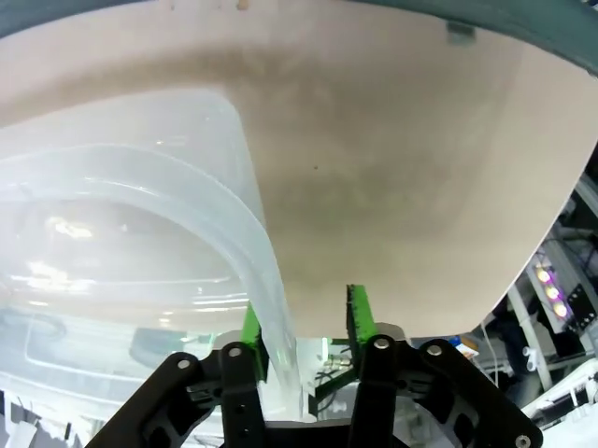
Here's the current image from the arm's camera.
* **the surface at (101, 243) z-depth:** 19.6 centimetres
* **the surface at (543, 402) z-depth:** 96.9 centimetres
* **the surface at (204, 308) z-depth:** 24.0 centimetres
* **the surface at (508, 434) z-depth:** 6.5 centimetres
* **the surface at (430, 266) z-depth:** 22.9 centimetres
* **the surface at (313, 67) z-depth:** 13.7 centimetres
